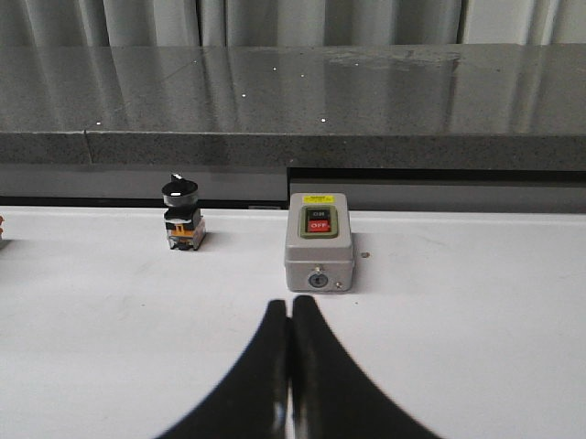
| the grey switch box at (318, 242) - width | 5.5 cm |
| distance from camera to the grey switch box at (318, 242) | 37.3 cm |
